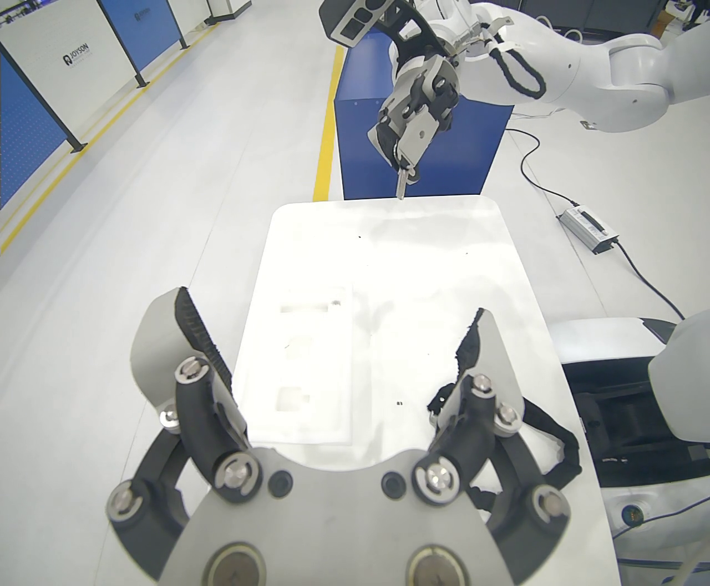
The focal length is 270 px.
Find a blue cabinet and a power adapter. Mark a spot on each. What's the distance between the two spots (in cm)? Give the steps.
Blue cabinet: pixel (425, 167), depth ≈ 70.4 cm
Power adapter: pixel (588, 229), depth ≈ 126.6 cm
Difference in the image plane ≈ 102.4 cm
Depth difference = 126.6 - 70.4 = 56.2 cm
Straight-line distance = sqrt(difference in the image plane^2 + depth difference^2) = sqrt(102.4^2 + 56.2^2) = 116.8 cm
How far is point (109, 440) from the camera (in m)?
1.040
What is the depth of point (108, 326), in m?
1.323
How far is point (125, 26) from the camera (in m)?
2.744
